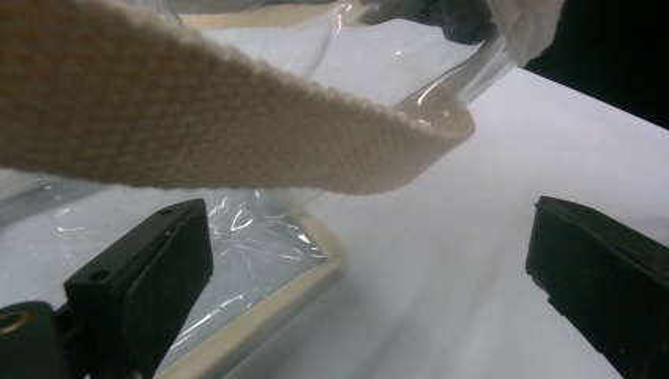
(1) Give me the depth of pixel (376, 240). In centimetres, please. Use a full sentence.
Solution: Relative to the camera, pixel (376, 240) sits at a depth of 19.9cm.
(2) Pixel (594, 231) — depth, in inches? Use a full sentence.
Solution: Pixel (594, 231) appears at a camera distance of 2.8in.
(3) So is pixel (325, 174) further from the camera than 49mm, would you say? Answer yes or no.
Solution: yes
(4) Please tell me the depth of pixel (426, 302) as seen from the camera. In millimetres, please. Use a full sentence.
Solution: Along the camera's viewing axis, pixel (426, 302) is 175mm out.
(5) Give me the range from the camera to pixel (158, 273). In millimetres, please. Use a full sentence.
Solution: Pixel (158, 273) has a depth from the camera of 66mm.
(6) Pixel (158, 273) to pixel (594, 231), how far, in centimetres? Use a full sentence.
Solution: The distance from pixel (158, 273) to pixel (594, 231) is 8.9cm.
